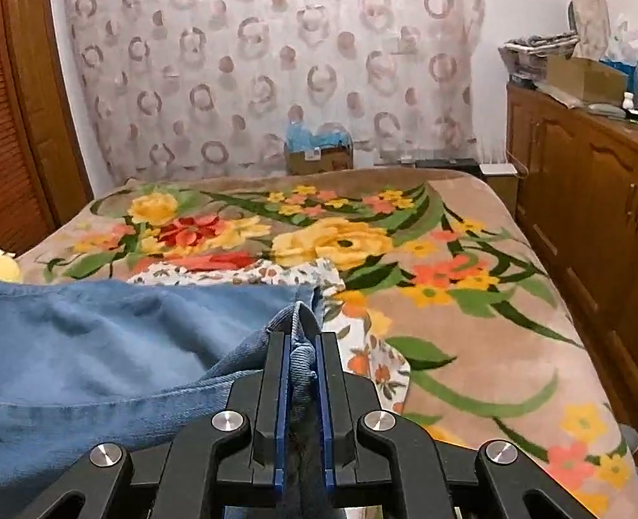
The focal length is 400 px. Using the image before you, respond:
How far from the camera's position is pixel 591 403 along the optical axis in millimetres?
475

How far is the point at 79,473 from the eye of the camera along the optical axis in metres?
0.06

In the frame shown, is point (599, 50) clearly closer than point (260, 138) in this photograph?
Yes

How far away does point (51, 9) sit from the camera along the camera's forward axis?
163.3cm

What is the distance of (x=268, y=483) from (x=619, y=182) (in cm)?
140.0

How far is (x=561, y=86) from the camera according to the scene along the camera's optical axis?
136.1cm

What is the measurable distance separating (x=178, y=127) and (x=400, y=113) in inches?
46.09

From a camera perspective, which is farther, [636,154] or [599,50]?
[599,50]

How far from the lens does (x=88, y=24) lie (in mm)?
1748

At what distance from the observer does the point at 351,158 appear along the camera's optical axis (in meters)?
1.89

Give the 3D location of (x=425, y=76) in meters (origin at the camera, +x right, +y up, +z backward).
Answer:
(0.527, 0.889, -1.832)

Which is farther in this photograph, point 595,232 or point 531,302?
point 595,232

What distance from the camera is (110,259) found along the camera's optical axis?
0.99m

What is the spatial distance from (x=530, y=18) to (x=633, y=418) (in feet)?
6.03

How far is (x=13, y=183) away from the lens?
110.3 cm

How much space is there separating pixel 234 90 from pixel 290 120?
332 mm

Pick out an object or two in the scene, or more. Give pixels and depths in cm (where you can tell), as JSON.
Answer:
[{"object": "jeans", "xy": [61, 352]}, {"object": "long wooden cabinet", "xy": [624, 205], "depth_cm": 102.0}]

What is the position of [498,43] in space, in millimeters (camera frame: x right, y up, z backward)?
(915, 1074, -1722)
